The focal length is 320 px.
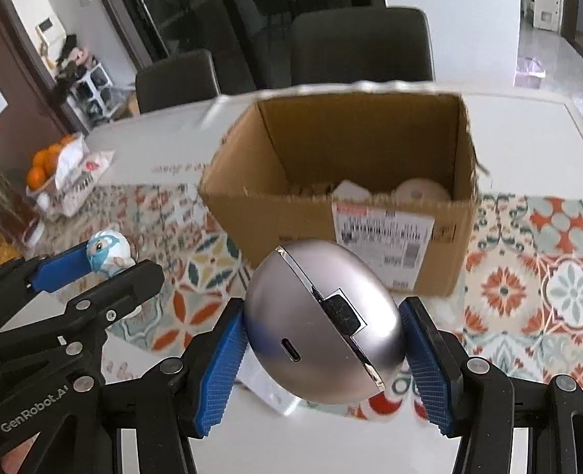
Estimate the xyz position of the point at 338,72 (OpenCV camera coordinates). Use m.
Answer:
(0.112, -0.419, 0.726)

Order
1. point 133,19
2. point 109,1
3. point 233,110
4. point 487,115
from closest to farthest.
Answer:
point 487,115, point 233,110, point 109,1, point 133,19

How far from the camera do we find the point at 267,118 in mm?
357

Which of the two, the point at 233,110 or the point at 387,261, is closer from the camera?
the point at 387,261

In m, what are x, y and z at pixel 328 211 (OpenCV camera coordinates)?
(0.027, -0.019, 0.230)

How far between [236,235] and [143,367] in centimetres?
22.5

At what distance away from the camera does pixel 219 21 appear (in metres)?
1.44

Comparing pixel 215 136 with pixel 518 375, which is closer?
pixel 518 375

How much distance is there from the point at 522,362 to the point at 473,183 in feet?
0.63

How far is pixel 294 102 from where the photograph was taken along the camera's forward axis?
328 millimetres

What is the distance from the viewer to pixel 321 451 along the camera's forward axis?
9.85 inches

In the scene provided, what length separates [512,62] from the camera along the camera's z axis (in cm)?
100.6

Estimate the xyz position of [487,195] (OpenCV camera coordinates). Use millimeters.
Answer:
(250, -52, 350)

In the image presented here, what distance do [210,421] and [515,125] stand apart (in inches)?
22.00

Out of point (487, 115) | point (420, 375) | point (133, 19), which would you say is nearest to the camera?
point (420, 375)

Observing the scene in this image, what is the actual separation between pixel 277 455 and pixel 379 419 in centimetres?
10.6

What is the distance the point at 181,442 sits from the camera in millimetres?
55

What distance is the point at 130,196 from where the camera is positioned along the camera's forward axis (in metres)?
0.59

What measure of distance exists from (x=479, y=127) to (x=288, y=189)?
32.1cm

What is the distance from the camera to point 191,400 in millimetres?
70

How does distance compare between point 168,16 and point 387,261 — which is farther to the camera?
point 168,16

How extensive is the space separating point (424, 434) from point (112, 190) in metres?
0.72

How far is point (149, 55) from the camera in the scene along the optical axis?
1684 millimetres
